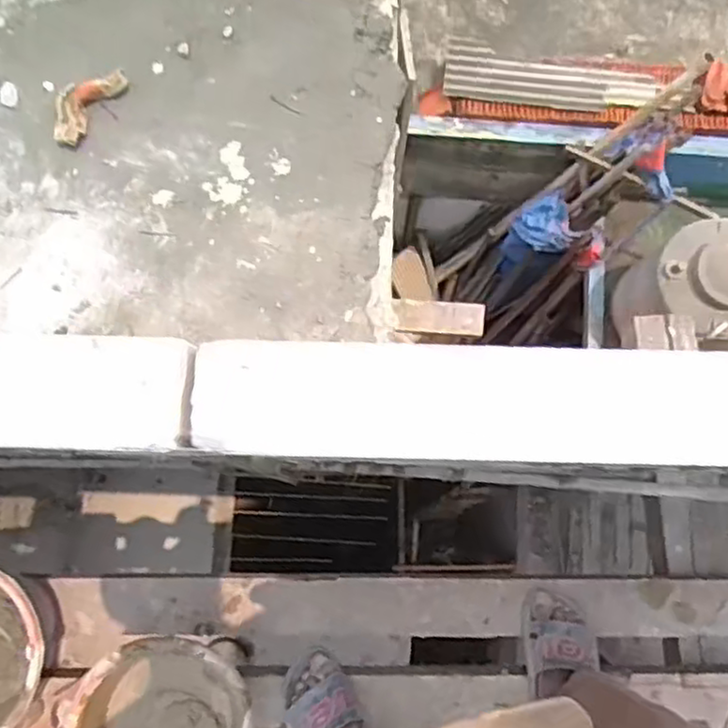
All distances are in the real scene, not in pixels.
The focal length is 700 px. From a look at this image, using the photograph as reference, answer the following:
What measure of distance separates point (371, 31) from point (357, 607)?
43.17 inches

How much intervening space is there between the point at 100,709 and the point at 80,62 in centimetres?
121.1

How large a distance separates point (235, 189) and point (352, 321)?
1.152 feet

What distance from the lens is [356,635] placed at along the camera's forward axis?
1170mm

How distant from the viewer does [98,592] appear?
1.191 metres

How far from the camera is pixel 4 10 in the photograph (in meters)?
1.477

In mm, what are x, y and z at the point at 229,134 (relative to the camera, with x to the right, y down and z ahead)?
(-264, -451, 1379)

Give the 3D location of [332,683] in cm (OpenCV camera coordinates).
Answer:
(-5.1, 51.8, 113.9)

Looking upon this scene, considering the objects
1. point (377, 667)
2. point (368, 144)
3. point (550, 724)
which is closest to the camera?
point (550, 724)

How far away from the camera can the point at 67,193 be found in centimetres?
138.9

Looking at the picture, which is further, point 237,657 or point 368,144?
point 368,144

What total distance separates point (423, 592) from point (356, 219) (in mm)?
692

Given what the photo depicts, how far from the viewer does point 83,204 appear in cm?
138.1

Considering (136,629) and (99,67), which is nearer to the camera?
(136,629)

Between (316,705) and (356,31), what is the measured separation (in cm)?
123.8

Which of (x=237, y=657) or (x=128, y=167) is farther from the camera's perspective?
(x=128, y=167)

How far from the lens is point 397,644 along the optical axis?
3.804 ft

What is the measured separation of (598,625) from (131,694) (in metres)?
0.765

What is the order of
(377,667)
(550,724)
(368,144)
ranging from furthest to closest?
(368,144) > (377,667) > (550,724)

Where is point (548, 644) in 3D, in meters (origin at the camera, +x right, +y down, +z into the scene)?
(0.305, 0.465, 1.161)

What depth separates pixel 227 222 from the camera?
1353 millimetres

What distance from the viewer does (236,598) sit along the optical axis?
1.190 metres

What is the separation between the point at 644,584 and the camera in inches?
48.00
